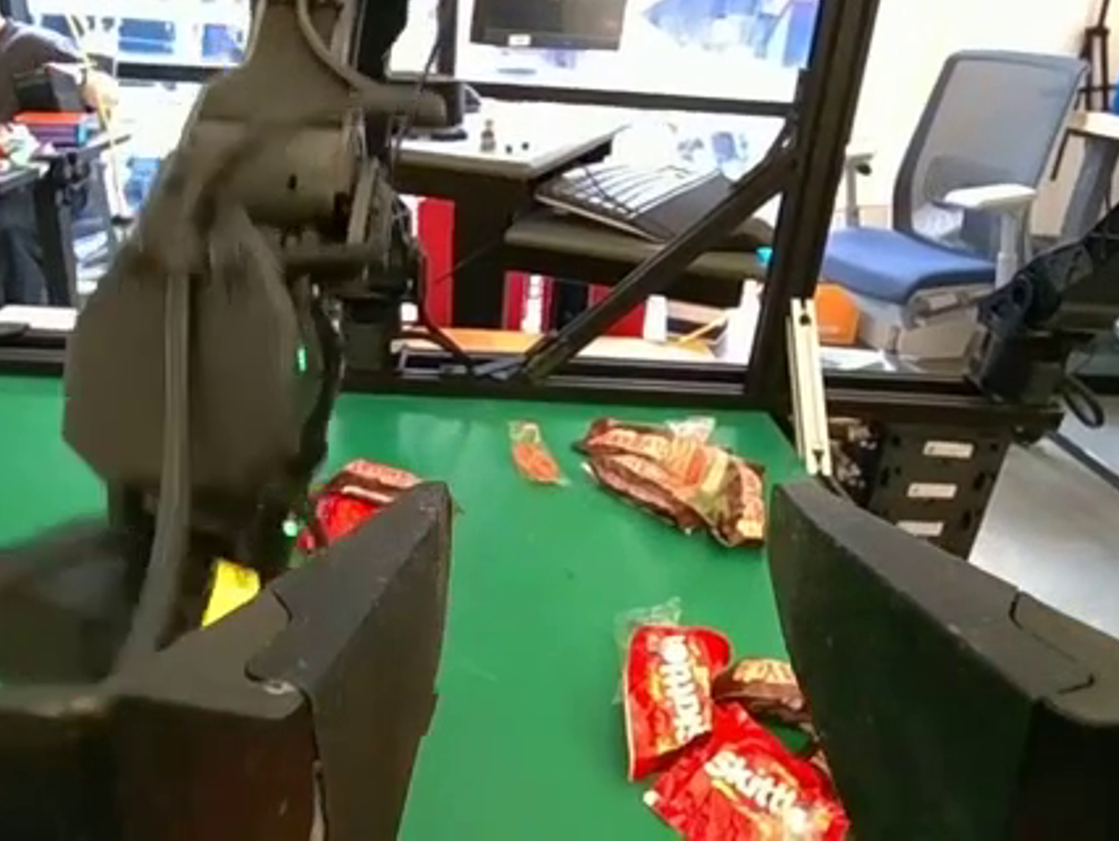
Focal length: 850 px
With the gripper camera view in mind, would the red shiny candy packet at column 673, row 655 be narrower than 0.64 inches?
no

Camera stays still; the red wrapper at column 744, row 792 moves. Right or left to be horizontally centred?
left

Which direction on screen, down or up, brings the red wrapper to the red shiny candy packet?
up

